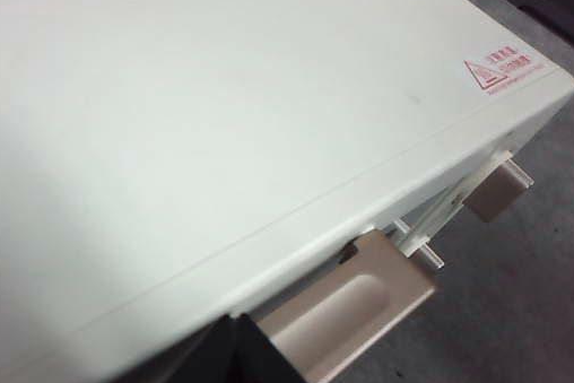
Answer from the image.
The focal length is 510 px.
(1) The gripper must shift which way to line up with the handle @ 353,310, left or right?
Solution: right
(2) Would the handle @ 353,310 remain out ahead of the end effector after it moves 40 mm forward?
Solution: no
